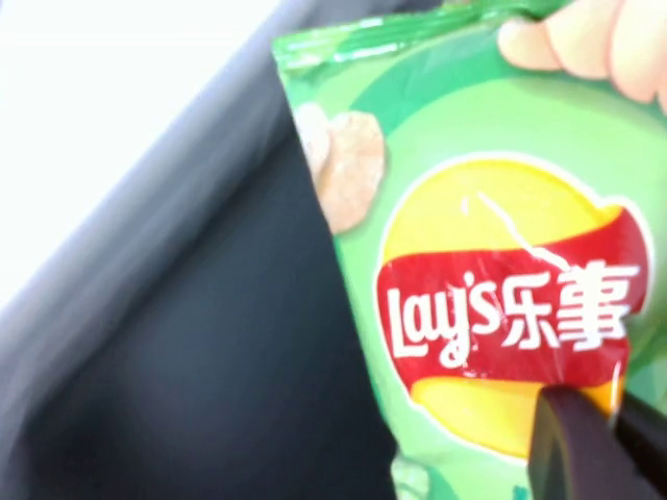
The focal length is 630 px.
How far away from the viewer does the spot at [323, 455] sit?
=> 46.4 cm
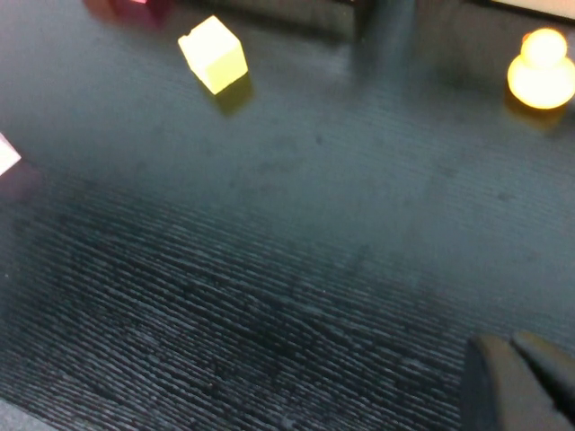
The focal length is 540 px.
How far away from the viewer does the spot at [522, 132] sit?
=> 39.9 cm
